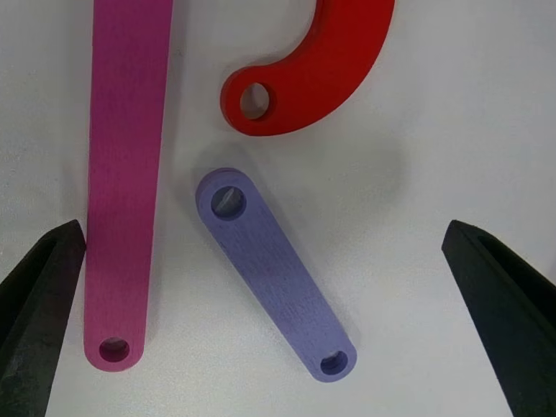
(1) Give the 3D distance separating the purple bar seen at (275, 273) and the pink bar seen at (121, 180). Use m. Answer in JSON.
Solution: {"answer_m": 0.054}
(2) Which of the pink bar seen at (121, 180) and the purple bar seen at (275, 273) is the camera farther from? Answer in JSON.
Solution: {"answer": "purple bar"}
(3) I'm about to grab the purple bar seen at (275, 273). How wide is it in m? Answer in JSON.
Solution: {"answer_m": 0.018}
